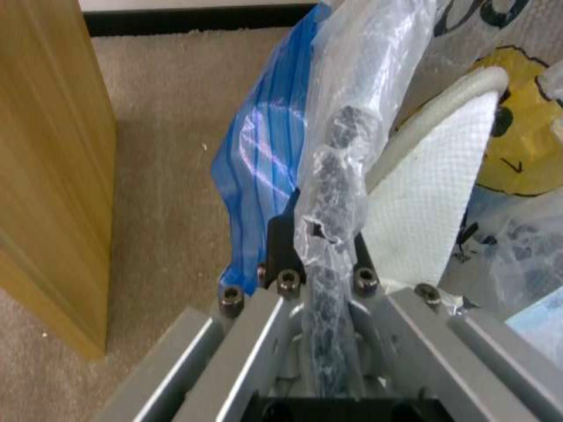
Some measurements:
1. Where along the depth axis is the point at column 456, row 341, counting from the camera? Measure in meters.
about 0.075 meters
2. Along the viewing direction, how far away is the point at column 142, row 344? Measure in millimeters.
about 419 millimeters
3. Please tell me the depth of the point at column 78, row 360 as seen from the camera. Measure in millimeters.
about 398 millimeters
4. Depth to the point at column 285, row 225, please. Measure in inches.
about 4.8 inches
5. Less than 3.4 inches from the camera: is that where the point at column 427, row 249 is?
no
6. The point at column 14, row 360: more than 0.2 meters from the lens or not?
yes
